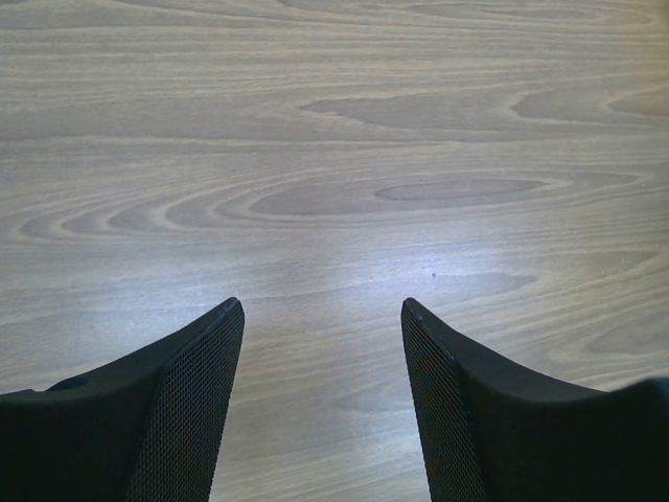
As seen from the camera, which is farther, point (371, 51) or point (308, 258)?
point (371, 51)

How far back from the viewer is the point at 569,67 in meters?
0.383

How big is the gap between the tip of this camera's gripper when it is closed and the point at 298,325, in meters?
0.141

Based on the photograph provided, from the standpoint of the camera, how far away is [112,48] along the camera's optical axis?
289 mm

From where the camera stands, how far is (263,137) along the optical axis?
0.994 feet

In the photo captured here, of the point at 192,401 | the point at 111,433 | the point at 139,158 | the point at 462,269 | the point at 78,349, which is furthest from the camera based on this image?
the point at 462,269

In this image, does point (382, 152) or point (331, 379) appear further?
point (382, 152)

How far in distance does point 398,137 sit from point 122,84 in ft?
0.679

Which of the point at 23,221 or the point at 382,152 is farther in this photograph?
the point at 382,152

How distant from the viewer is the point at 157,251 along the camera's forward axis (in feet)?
0.895

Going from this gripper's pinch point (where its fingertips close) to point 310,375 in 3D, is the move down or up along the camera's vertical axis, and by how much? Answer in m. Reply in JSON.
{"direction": "down", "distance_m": 0.064}

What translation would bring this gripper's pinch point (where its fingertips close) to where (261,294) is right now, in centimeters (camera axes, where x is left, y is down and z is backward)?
(4.6, 0.8, -13.5)

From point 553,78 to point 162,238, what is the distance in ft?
1.206

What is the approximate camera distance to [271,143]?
0.995 ft

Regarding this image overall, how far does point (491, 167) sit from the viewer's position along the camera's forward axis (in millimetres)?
344

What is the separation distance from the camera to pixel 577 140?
370 mm

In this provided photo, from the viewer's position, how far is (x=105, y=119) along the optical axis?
0.280 m

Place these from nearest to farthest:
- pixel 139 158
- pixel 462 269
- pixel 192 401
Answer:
pixel 192 401 → pixel 139 158 → pixel 462 269

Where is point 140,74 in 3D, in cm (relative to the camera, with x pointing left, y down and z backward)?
(14.1, -13.0, -29.0)

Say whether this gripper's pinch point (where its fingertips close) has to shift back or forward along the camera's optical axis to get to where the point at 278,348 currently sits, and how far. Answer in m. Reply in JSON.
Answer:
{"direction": "forward", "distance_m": 0.131}

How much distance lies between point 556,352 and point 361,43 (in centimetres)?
29.9

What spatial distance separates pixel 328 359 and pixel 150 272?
13.4 centimetres

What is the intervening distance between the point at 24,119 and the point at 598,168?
18.01 inches

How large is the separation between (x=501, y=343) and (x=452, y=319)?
0.149 ft

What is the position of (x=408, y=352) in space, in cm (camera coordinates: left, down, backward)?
(-2.4, 3.2, -13.6)

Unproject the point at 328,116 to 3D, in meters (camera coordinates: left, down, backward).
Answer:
(0.007, -0.108, -0.318)

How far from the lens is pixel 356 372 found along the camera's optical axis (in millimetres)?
289
